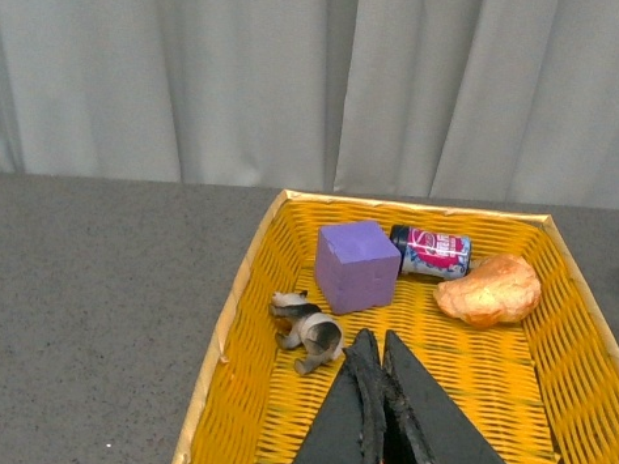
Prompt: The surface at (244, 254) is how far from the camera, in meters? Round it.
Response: 0.56 m

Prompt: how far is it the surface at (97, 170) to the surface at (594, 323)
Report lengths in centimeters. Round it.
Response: 59 cm

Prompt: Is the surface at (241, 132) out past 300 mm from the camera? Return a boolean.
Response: true

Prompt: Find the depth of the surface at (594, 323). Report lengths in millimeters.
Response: 393 mm

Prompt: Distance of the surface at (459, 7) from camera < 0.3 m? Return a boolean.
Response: false

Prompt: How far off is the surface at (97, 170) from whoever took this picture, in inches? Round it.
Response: 27 in

